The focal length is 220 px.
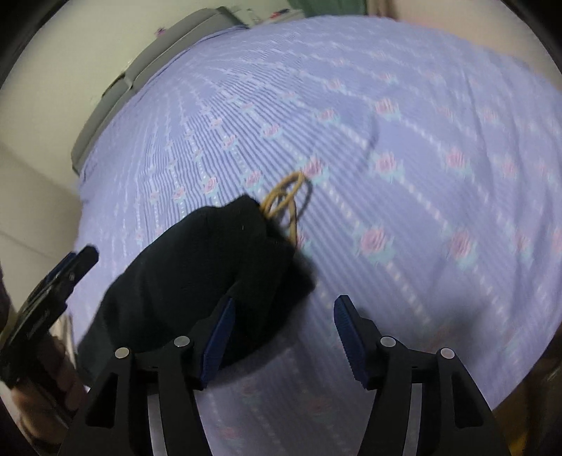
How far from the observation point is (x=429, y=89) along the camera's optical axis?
0.141 meters

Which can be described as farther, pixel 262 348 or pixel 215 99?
pixel 215 99

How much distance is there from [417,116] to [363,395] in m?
0.217

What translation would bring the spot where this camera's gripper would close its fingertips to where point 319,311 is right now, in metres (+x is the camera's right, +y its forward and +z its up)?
(0.021, 0.003, -0.009)

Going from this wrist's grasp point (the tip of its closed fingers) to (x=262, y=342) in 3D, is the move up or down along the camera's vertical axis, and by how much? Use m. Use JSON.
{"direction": "down", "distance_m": 0.035}

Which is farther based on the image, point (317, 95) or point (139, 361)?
point (317, 95)

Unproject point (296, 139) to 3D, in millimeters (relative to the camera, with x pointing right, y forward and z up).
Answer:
(10, 185, 93)

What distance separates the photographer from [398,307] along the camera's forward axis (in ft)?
0.370

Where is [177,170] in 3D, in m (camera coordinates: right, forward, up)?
(-0.153, 0.272, 0.101)

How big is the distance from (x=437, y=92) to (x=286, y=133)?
0.167 m

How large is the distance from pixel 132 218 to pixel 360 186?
34.1 cm

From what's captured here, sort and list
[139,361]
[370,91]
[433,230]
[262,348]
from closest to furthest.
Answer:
[139,361] → [433,230] → [262,348] → [370,91]

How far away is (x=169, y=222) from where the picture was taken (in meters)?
0.231

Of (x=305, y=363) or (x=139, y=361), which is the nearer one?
(x=139, y=361)

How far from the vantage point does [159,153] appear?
1.124 ft

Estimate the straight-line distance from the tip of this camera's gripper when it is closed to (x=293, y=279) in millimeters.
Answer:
21

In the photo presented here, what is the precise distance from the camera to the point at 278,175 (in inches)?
7.08

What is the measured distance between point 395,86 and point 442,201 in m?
0.139

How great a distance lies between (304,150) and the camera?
0.177 meters

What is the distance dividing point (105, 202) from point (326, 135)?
0.627 metres

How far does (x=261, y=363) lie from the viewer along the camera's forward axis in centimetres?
13.5

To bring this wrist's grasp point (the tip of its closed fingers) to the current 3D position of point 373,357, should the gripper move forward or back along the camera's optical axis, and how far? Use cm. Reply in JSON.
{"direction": "back", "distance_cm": 6.2}

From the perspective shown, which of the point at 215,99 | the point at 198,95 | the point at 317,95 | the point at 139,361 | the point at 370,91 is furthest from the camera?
the point at 198,95

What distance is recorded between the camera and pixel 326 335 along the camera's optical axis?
12.5 cm

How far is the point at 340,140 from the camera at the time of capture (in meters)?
0.163

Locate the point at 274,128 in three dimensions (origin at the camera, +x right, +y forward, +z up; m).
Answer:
(-0.011, 0.205, 0.117)

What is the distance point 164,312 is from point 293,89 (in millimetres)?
278
